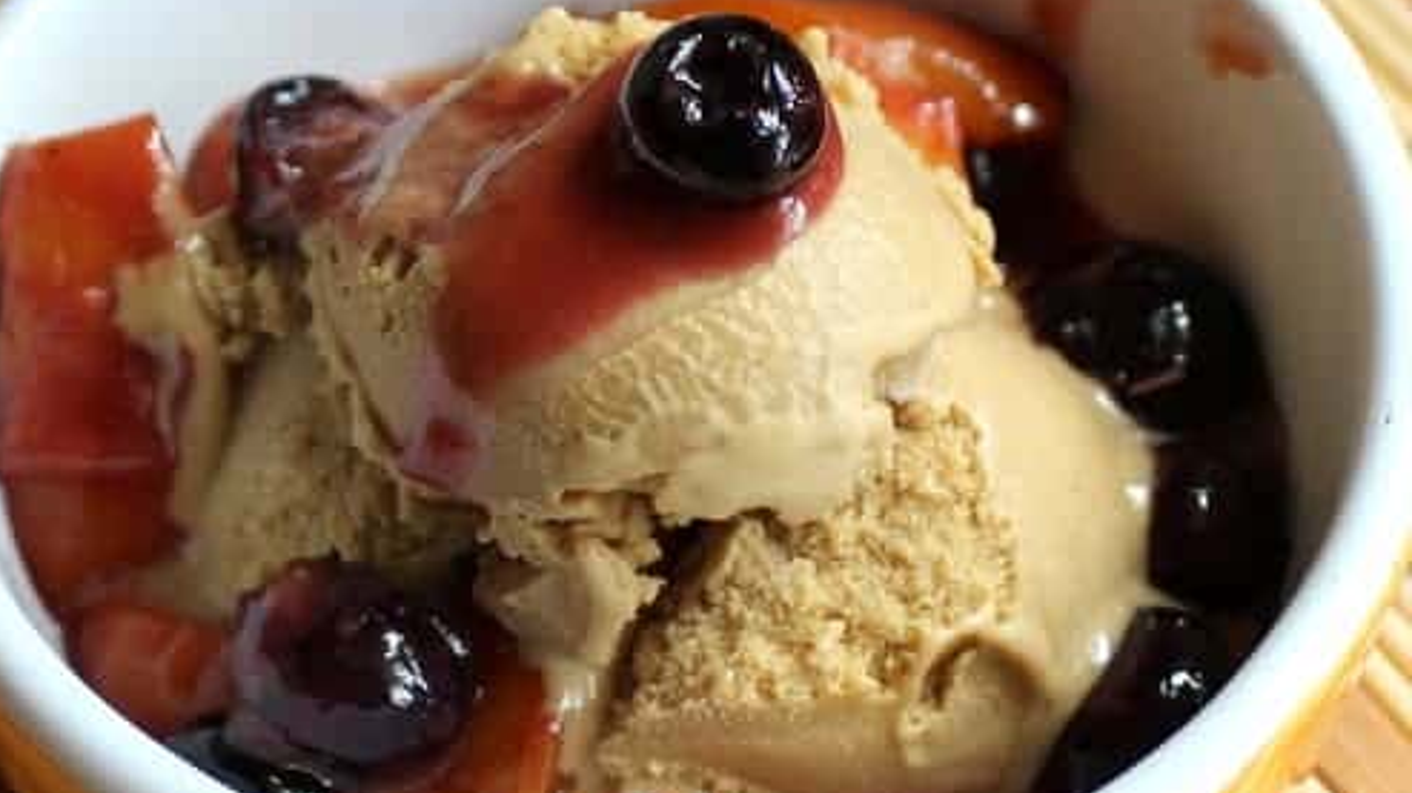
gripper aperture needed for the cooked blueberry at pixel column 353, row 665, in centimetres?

1.7 cm

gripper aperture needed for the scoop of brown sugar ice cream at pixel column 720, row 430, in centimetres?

6.7 cm

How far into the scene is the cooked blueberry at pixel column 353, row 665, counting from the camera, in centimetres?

27.4 cm

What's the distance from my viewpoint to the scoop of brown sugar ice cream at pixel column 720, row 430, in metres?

0.269 m

